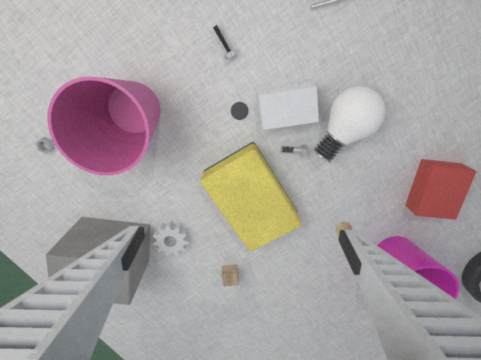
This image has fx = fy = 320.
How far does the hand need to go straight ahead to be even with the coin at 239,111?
0.236 m
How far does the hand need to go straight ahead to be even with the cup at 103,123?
0.214 m
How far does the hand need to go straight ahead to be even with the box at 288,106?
0.211 m
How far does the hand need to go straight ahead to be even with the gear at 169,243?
0.225 m
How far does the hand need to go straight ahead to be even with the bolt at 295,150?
0.228 m
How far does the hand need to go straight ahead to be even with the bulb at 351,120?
0.188 m
